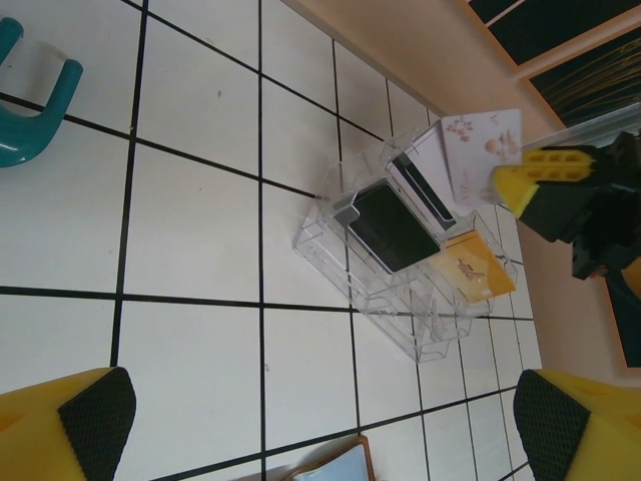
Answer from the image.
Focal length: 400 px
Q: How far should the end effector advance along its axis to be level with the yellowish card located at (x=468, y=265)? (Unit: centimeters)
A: 25.5 cm.
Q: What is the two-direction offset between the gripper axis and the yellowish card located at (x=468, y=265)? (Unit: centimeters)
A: Right: 13.7 cm, down: 11.1 cm.
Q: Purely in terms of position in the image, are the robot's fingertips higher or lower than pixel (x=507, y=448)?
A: Higher.
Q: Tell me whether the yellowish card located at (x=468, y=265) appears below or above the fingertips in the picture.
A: Above.
